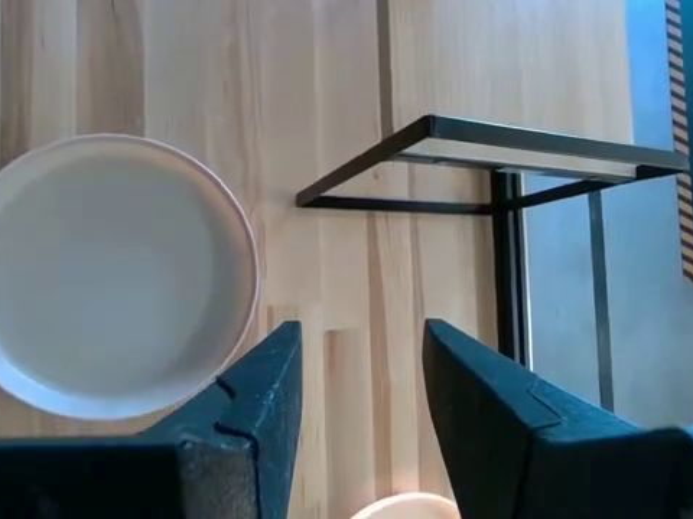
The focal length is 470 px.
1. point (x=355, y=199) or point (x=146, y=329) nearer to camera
point (x=146, y=329)
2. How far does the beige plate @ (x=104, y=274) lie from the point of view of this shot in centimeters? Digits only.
31.1
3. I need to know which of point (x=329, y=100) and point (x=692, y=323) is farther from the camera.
point (x=692, y=323)
